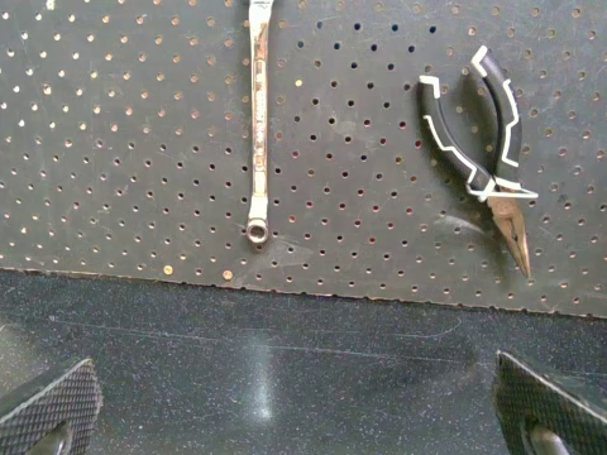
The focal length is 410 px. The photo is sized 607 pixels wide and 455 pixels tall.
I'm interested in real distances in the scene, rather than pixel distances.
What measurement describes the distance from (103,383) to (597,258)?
37.6 centimetres

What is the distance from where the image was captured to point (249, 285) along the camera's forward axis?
353mm

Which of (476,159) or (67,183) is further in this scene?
(67,183)

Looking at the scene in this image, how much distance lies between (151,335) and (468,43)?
30.9 cm

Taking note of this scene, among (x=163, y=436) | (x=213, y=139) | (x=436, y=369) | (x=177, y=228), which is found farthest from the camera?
(x=177, y=228)

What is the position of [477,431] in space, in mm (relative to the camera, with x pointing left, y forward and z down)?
(-106, 253, 125)

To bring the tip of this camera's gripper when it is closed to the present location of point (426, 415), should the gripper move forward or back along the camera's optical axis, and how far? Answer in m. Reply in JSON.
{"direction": "forward", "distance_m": 0.164}

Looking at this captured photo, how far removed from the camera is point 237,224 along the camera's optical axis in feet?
1.103

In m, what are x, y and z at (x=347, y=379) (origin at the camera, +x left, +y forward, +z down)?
(-0.030, 0.280, 0.104)

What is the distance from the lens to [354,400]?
0.267 metres

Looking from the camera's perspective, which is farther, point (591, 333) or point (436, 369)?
point (591, 333)

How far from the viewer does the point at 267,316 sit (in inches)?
12.94

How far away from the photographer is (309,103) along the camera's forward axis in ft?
0.995

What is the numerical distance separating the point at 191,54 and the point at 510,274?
0.301 m

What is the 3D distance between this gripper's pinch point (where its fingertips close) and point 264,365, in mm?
201

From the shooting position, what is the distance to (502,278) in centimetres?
33.8

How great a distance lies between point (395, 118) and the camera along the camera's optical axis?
0.995ft

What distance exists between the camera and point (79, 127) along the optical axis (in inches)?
12.50

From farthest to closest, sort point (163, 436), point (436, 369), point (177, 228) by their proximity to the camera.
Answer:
point (177, 228) → point (436, 369) → point (163, 436)

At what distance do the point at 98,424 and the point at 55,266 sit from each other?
0.176 meters

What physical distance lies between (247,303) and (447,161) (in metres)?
0.194

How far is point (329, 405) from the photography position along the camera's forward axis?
0.861 feet

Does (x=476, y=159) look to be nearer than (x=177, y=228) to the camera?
Yes

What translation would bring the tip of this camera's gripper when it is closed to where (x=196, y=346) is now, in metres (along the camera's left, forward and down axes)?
(0.075, 0.202, 0.052)

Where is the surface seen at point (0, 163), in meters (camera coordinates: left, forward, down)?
(0.254, 0.331, -0.054)

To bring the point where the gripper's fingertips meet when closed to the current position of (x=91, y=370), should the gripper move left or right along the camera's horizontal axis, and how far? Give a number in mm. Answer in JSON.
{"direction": "left", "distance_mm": 47}

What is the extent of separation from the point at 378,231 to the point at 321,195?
5.5 cm
